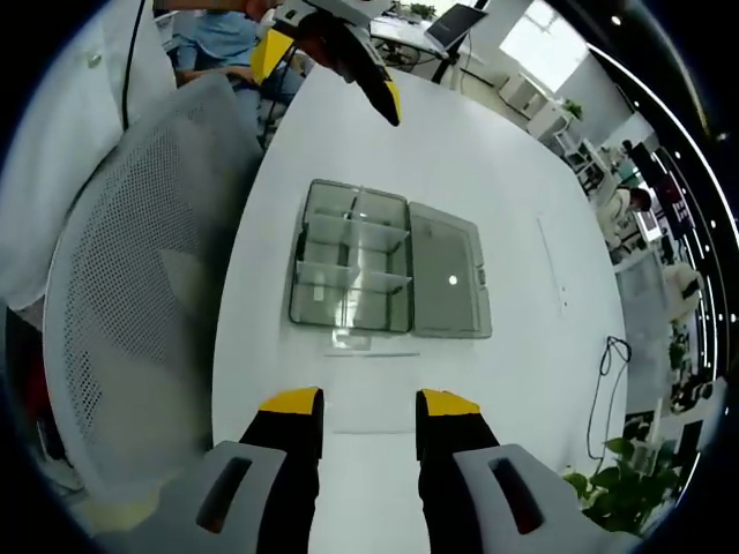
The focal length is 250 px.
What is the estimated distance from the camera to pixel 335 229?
256 mm

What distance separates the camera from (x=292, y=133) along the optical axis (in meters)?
0.331

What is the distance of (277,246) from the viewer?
0.866ft

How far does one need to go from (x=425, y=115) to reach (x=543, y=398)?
0.630 m

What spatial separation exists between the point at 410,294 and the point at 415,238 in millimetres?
79

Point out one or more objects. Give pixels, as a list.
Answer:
- mesh chair (127,290)
- thin clear strip (370,354)

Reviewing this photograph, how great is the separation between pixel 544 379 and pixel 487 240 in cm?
26.3

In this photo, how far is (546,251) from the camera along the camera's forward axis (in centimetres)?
42.9

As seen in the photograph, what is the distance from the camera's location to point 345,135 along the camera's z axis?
1.177 feet

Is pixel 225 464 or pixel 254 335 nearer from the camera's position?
pixel 225 464

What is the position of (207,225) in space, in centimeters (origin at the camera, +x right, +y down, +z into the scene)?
(-19.3, -6.7, 23.7)

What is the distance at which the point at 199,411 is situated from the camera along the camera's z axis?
0.574 ft

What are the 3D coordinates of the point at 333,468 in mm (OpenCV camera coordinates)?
(-39, 195, 199)

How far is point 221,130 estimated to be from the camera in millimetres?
214

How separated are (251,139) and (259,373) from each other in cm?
30.4

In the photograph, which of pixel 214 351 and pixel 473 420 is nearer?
pixel 473 420

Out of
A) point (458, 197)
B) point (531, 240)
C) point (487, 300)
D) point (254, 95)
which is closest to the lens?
point (487, 300)

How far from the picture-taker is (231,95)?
0.654 ft
